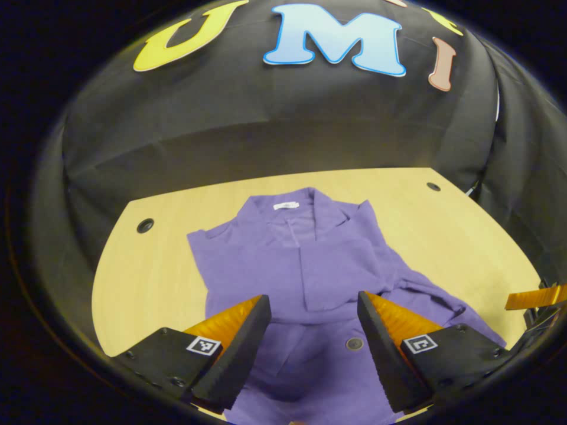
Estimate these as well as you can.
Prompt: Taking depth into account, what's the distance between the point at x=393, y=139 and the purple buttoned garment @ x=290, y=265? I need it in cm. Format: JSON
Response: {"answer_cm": 47.7}

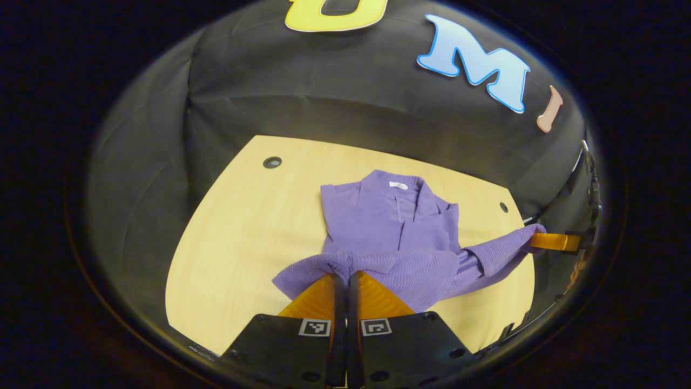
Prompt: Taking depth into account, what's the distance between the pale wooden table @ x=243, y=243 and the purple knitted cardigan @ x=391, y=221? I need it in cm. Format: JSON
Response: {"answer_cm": 35.1}

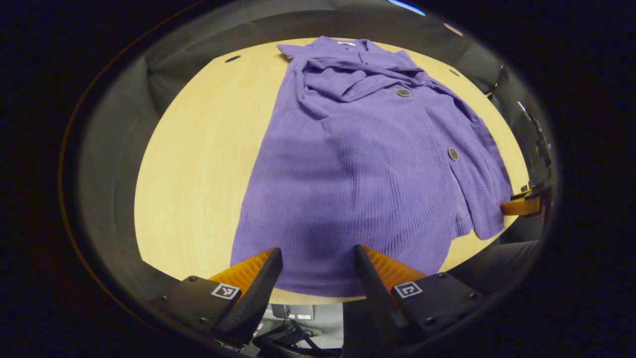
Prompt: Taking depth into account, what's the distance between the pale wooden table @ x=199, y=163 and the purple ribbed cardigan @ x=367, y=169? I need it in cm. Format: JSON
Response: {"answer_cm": 21.6}

